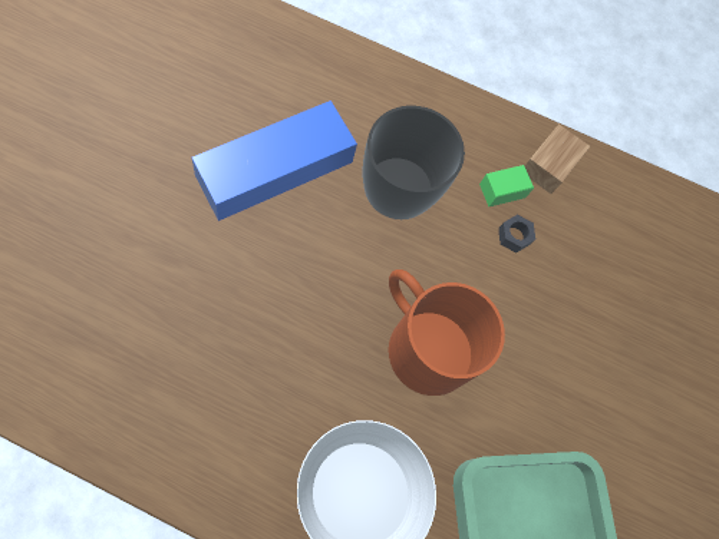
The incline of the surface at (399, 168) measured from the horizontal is 0 deg.
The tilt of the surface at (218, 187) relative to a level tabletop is 1 deg.
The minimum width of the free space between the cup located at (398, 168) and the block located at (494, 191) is 4.6 centimeters.
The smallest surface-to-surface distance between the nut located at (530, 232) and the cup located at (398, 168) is 7.1 centimeters.
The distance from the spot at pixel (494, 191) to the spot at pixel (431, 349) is 17.9 centimeters.
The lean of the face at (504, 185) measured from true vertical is 88 deg.
